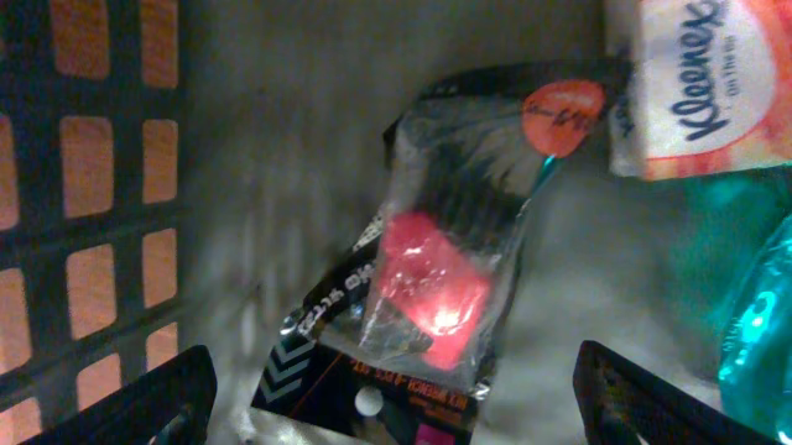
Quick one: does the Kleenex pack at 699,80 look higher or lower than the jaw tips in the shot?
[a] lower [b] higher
[b] higher
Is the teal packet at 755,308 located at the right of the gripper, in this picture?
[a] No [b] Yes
[b] Yes
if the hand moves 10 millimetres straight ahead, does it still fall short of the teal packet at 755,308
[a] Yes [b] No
[a] Yes
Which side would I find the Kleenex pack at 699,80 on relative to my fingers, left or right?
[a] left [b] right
[b] right
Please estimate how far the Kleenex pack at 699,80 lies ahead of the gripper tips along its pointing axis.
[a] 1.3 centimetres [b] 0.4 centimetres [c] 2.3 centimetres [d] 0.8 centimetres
[c] 2.3 centimetres
